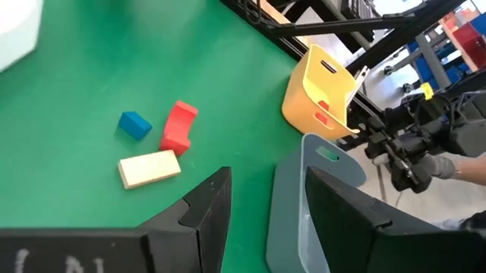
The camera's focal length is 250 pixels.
Query: A scanner reads this picture one horizontal line at a time, beginning with the top line. Which of the blue block at <135, 125> or the tan block at <150, 168> does it reach first?
1: the blue block
2: the tan block
Result: 1
Query: If you index the photo as a matrix with rows counted from the top, does the blue block at <135, 125> sit in an earlier row than the tan block at <150, 168>?
1: yes
2: no
Result: 1
Query: From the camera's perspective, should a hand pushing the red block at <178, 128> sideways away from the gripper start on its right or left side?
1: right
2: left
Result: 1
Query: A hand reaching in from which edge of the photo is more likely to knock the tan block at <150, 168>, right or left?
1: left
2: right
Result: 1
Query: To approach the red block at <178, 128> from its side facing away from the gripper, should you come in from the left or right, in the camera's view?
1: left
2: right
Result: 1
